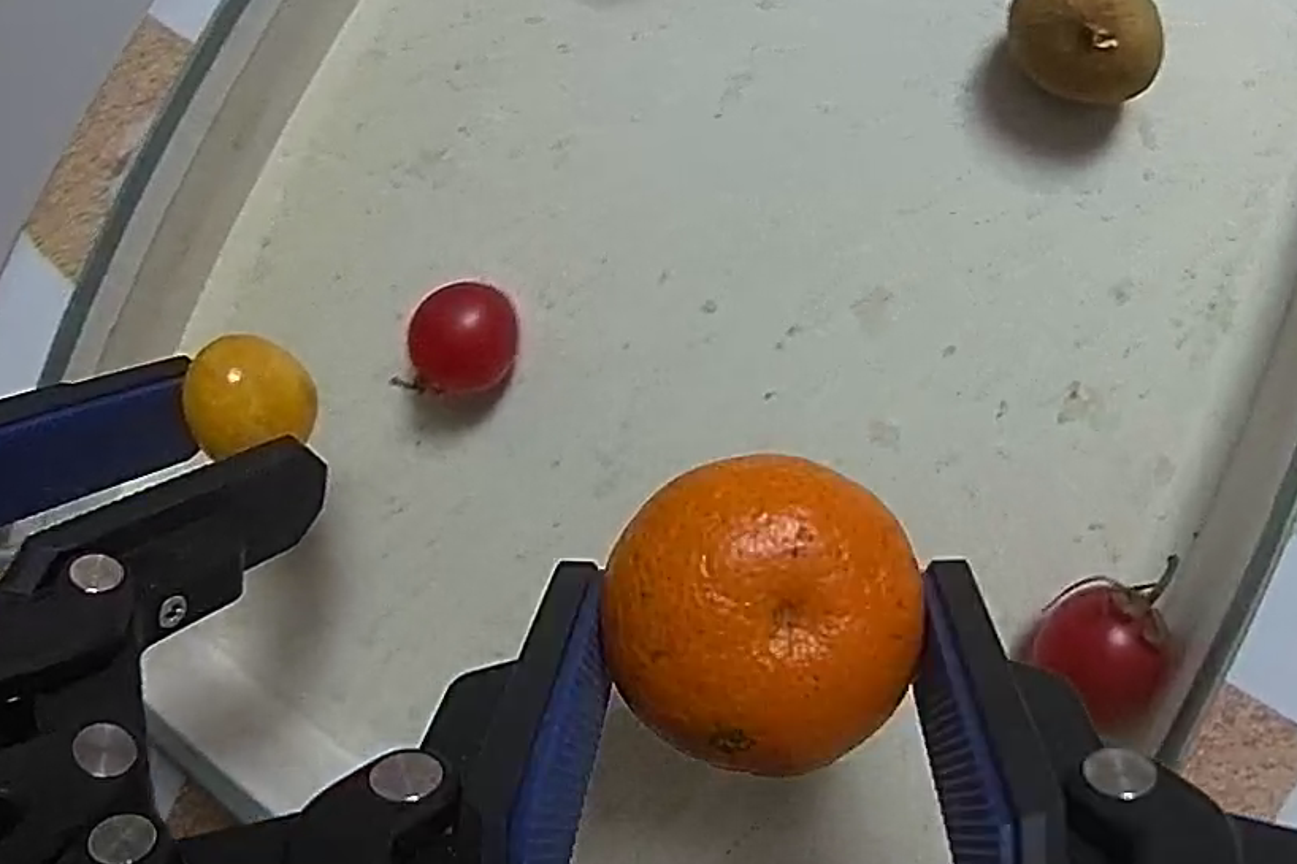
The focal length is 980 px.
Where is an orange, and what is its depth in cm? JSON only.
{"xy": [760, 584], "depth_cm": 10.5}
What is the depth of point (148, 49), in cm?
20.9
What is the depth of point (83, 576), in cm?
9.4
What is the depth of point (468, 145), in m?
0.190
